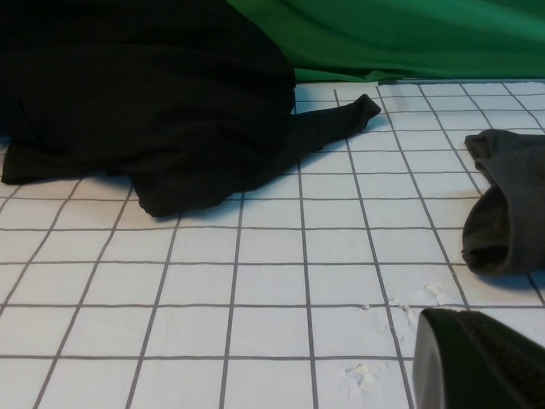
- Please estimate how far pixel (x=483, y=320) lies from pixel (x=236, y=382). Measure in m.
- 0.184 meters
- Which is the far one, pixel (x=423, y=100) or pixel (x=383, y=311)?
- pixel (x=423, y=100)
- camera to pixel (x=252, y=90) distance pls
Measure in m.
- 0.460 meters
